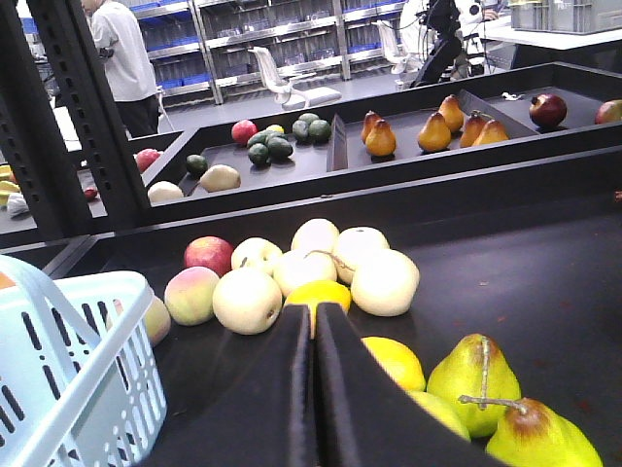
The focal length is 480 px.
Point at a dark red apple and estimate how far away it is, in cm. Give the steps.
Pixel: (245, 128)
Opposite edges: (234, 140), (252, 122)
Apparent span = √((252 - 234)² + (140 - 122)²) = 25 px
Actual span ≈ 8.0 cm
Distance = focal length · actual span / apparent span = 480 · 8.0 / 25 = 153.6 cm
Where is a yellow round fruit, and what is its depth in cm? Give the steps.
Pixel: (398, 360)
Opposite edges: (377, 337), (424, 389)
Apparent span = √((424 - 377)² + (389 - 337)²) = 70 px
Actual span ≈ 6.2 cm
Distance = focal length · actual span / apparent span = 480 · 6.2 / 70 = 42.5 cm
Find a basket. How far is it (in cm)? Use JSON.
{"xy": [83, 403], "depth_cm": 33.2}
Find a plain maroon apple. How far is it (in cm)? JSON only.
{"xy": [547, 109], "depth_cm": 109.3}
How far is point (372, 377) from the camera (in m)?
0.083
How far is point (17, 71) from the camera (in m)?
0.795
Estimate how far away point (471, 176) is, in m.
0.778
